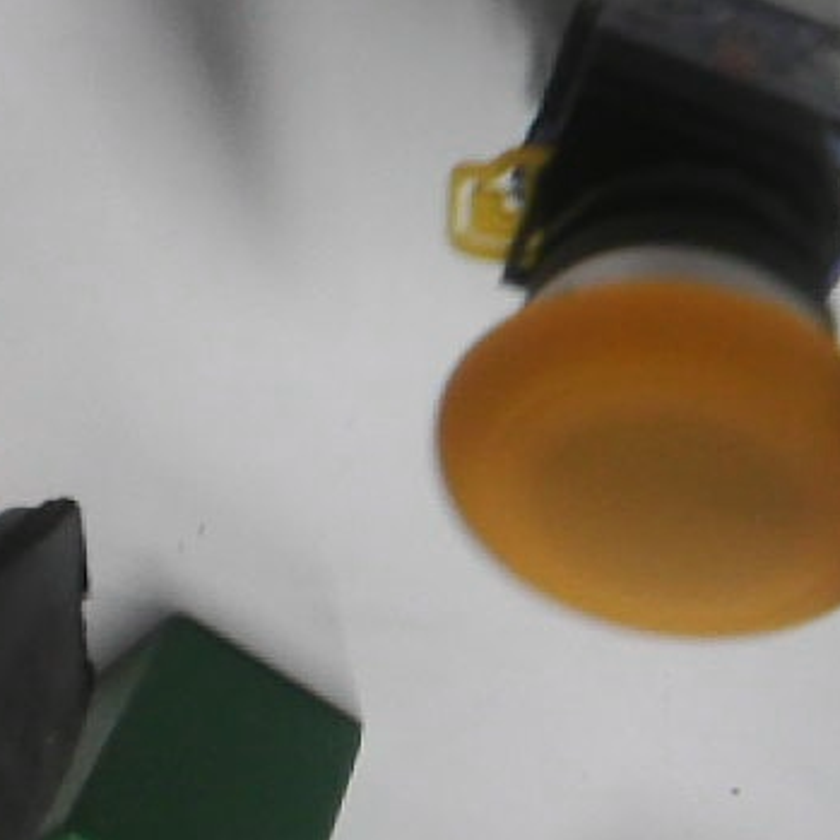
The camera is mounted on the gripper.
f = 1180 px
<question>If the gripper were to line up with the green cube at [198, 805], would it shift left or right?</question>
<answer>Left</answer>
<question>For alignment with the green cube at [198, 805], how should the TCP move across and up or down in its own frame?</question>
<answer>Left 2.1 inches; down 3.3 inches</answer>
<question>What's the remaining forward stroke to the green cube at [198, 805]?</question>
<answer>2.8 inches</answer>
